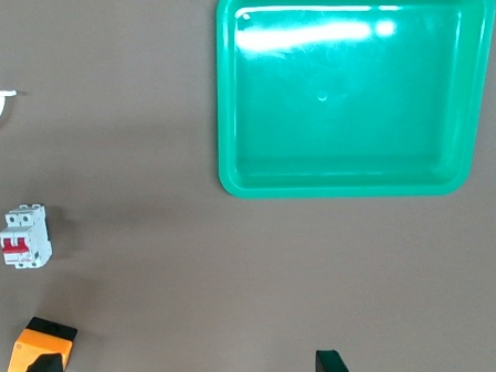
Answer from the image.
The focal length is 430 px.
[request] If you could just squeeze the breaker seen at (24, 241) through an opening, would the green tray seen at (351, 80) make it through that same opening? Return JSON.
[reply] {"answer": "no"}
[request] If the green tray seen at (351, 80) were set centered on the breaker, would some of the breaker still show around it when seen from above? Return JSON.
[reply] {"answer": "no"}
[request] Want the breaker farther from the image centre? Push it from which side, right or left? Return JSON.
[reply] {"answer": "right"}
